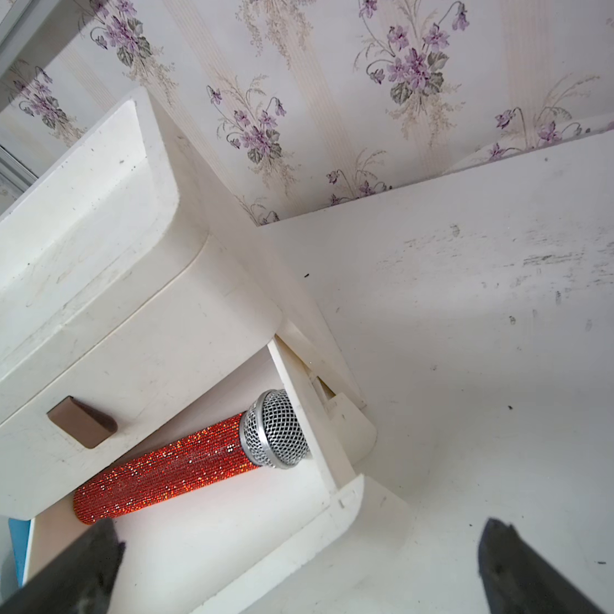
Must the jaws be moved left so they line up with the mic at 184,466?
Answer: Yep.
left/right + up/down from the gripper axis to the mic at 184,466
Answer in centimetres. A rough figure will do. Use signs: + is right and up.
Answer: (-8, -12)
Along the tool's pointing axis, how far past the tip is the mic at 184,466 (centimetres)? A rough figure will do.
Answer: 14
